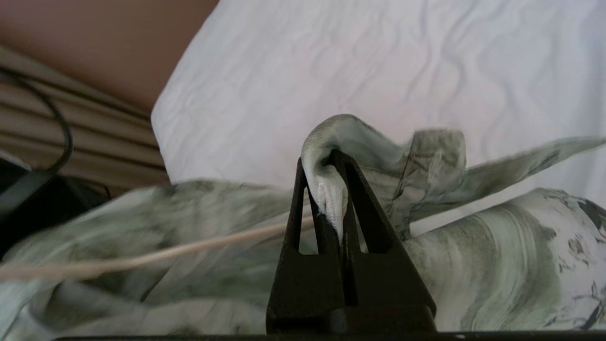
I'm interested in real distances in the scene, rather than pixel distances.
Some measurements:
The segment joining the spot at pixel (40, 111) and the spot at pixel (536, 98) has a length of 157.3 cm.
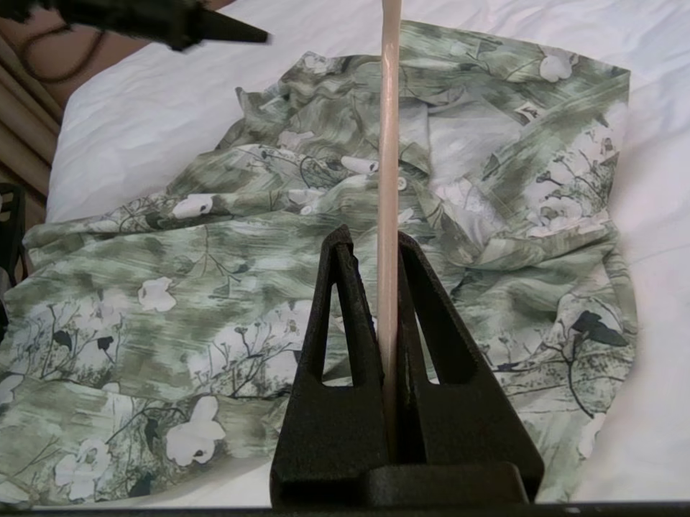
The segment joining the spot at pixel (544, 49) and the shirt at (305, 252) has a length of 28.6 cm.
